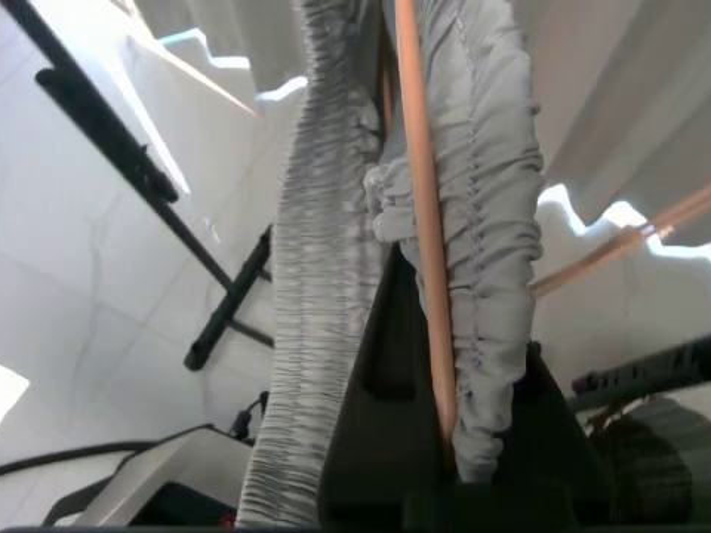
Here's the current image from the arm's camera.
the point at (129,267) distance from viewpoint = 1.3 m
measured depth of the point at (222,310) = 1.2 m
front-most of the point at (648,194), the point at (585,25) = the point at (585,25)
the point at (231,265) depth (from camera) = 1.3 m
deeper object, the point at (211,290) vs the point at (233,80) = the point at (233,80)
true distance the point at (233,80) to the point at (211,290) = 0.7 m
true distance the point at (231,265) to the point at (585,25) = 0.9 m
